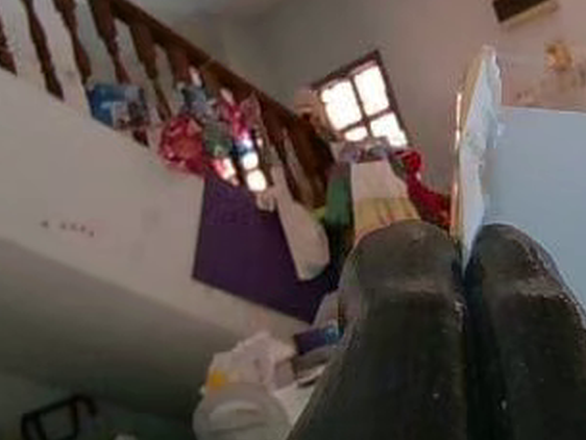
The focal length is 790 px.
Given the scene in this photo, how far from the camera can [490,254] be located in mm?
85

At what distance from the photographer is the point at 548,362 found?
65 millimetres

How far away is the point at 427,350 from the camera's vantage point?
0.07 m

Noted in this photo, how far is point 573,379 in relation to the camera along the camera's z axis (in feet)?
0.21
